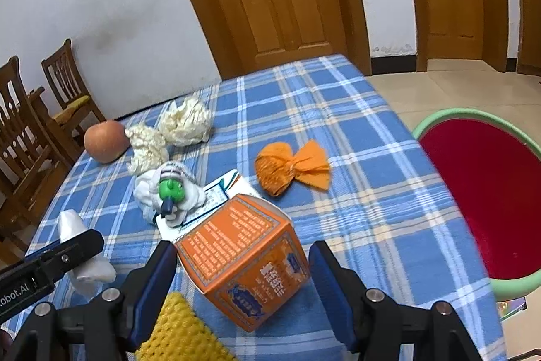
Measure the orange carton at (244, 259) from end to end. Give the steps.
True size ~ 4.8 cm
Endpoints: (204, 295), (289, 219)
Size in the image = sqrt((289 - 204)**2 + (295 - 219)**2) = 114 px
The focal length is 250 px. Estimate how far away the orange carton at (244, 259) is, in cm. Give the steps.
Distance from the camera = focal length * true size / size in the image = 250 * 4.8 / 114 = 10.5 cm
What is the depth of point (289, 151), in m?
0.233
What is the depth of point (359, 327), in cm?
6.3
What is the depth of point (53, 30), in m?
1.258
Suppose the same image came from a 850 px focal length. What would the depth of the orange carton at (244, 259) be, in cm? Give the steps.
Distance from the camera = focal length * true size / size in the image = 850 * 4.8 / 114 = 35.8 cm
